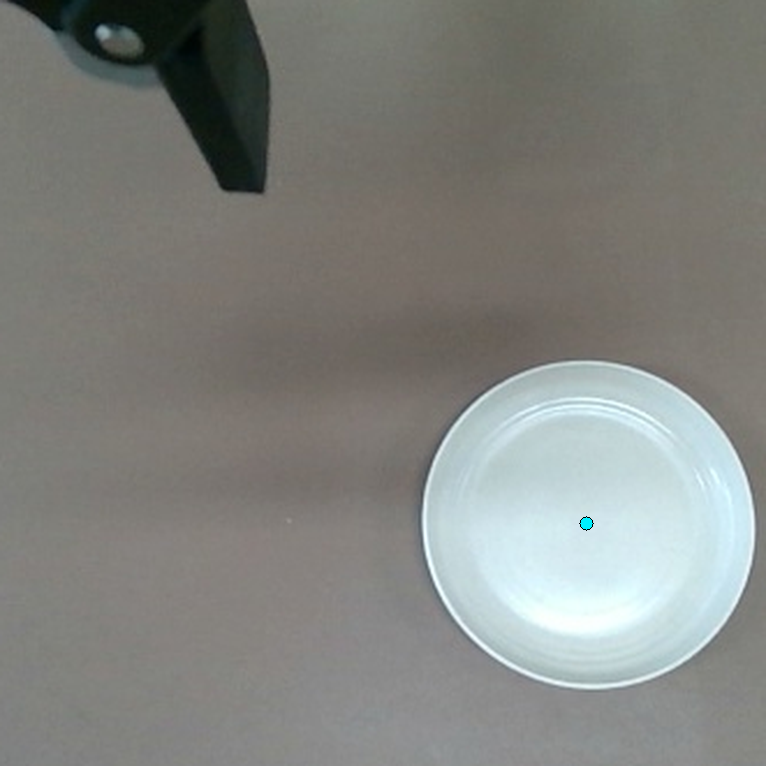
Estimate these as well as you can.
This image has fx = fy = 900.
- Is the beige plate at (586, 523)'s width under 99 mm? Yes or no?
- No
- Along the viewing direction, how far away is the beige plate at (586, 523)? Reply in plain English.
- The camera is separated from the beige plate at (586, 523) by 552 mm.
